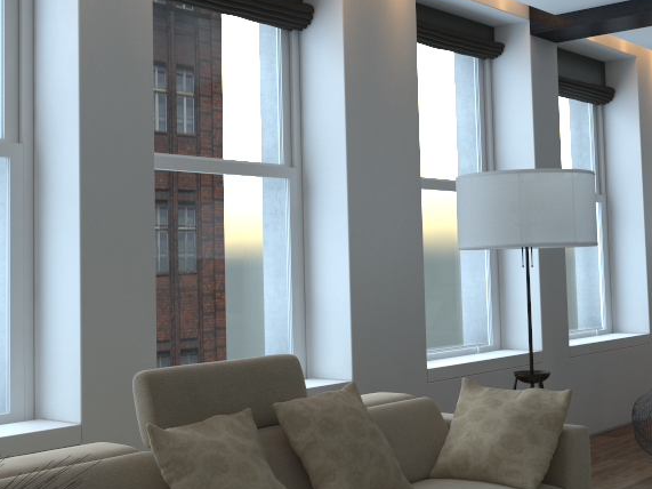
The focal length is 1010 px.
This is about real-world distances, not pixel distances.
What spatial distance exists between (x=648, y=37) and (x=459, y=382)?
130 inches

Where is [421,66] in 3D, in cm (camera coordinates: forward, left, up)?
(672, -64, 119)

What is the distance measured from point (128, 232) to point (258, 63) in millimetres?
1583

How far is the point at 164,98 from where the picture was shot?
500 cm

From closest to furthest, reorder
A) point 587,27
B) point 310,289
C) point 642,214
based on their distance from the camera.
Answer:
point 310,289 → point 587,27 → point 642,214

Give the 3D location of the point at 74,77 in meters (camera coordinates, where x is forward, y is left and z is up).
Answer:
(4.19, 1.05, 0.70)

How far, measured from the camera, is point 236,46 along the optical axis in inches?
213

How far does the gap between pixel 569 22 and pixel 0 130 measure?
4.16 meters

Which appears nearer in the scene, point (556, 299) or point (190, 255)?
point (190, 255)

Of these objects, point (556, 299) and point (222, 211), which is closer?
point (222, 211)

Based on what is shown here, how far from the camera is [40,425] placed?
4.12 meters

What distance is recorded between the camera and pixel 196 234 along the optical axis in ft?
16.7

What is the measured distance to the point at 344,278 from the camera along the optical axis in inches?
217

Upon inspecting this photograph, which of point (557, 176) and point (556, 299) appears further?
point (556, 299)

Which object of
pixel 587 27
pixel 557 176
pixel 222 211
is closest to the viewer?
pixel 557 176

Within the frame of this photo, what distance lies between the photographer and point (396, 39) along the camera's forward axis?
19.3 feet

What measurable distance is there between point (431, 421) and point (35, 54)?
235cm

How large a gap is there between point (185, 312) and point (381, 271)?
1224 millimetres

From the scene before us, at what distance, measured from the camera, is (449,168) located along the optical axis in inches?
273

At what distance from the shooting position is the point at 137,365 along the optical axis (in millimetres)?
4358

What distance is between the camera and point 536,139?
711 centimetres

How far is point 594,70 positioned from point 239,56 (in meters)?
4.17

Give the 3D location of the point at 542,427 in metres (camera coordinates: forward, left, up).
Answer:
(4.21, -0.89, -0.75)
